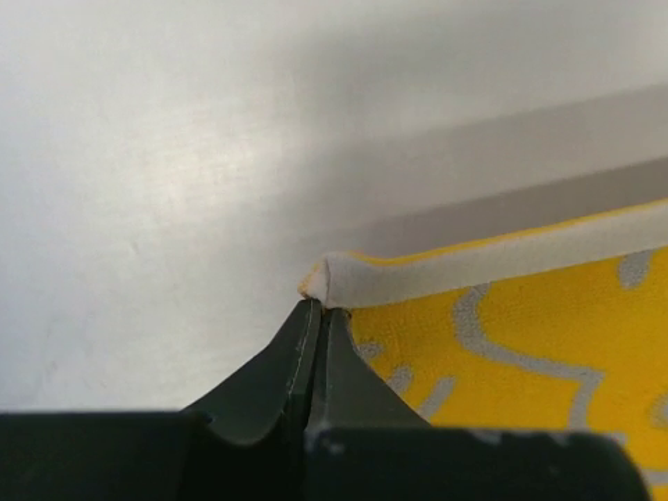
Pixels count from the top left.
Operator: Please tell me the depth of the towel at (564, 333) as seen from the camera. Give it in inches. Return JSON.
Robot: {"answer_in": 7.0}
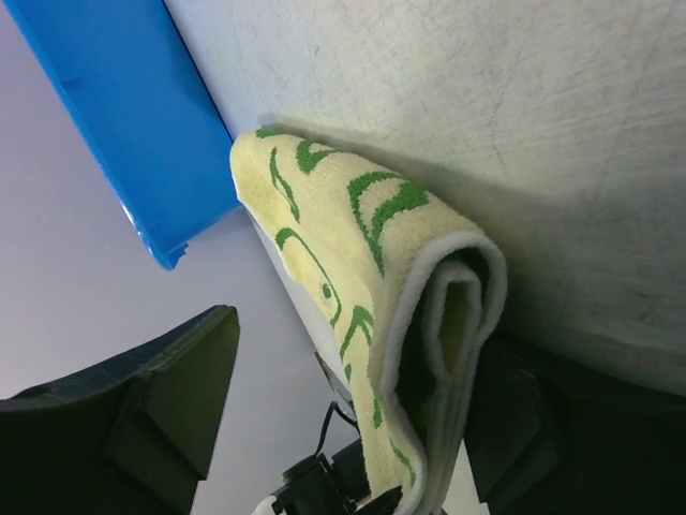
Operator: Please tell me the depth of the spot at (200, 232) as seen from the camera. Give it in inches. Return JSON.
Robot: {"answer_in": 17.4}
